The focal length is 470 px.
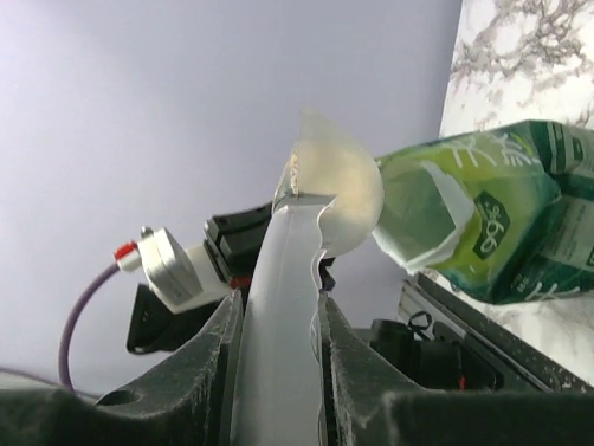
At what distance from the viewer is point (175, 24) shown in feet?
2.631

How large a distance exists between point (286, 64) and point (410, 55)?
22.0 centimetres

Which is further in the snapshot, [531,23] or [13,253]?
[13,253]

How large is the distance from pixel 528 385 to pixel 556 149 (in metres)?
0.260

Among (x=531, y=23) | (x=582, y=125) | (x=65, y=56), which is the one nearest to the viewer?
(x=582, y=125)

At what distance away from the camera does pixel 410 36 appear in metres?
0.831

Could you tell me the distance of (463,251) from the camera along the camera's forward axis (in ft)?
0.966

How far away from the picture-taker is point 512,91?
575 mm

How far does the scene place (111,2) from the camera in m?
0.789

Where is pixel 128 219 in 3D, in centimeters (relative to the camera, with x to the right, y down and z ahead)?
(-29.8, -0.6, 82.5)

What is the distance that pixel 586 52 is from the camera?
442 mm

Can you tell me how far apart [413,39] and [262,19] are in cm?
26.8

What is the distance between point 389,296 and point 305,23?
519 mm

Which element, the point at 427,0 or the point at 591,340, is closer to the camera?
the point at 591,340

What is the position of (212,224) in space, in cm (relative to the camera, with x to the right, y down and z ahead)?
(-6.7, 0.1, 37.0)

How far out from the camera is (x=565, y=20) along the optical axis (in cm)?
48.6

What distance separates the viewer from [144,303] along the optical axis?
15.11 inches

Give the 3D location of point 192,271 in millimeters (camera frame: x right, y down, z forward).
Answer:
(-76, 36, 338)

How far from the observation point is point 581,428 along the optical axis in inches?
1.23

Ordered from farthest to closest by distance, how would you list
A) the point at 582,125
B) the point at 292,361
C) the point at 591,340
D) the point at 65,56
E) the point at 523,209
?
the point at 65,56 > the point at 582,125 > the point at 591,340 > the point at 523,209 > the point at 292,361

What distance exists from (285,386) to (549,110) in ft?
1.609

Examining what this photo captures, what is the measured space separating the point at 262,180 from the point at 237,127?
0.102m

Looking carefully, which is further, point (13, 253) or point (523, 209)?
point (13, 253)
